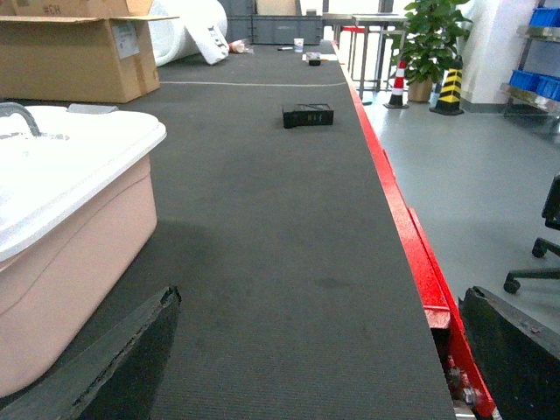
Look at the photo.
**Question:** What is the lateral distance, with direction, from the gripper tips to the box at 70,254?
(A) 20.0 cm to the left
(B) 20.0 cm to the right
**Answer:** (A)

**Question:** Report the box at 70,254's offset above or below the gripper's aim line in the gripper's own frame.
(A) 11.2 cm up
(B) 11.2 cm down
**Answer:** (B)

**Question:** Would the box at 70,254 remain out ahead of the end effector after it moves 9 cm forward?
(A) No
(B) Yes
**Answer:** (B)

